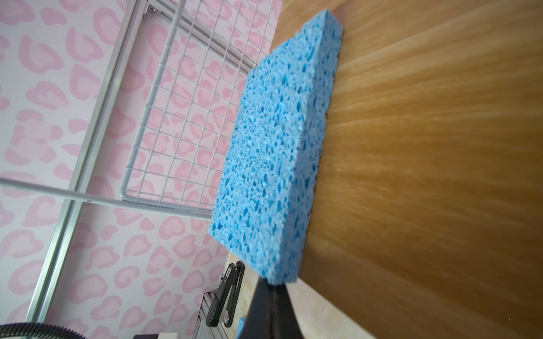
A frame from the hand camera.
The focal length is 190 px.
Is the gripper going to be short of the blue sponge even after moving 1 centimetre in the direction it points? yes
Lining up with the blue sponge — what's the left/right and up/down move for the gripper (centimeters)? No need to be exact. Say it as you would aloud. right zero centimetres / up five centimetres
